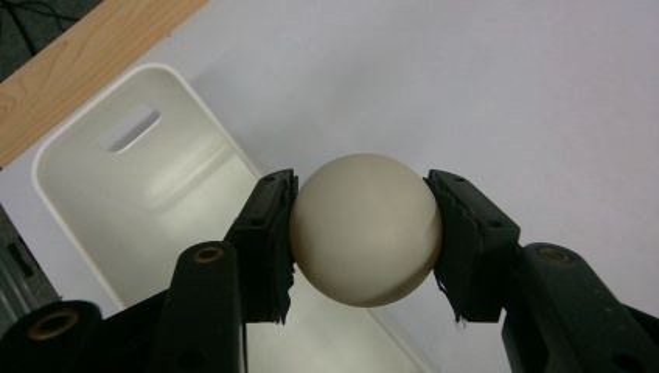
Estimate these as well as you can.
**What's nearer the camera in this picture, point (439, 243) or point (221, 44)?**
The closer one is point (439, 243).

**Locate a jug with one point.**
I can't find the jug in this picture.

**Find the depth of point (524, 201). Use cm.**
I'd say 24 cm.

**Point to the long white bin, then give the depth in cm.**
(132, 179), 24 cm

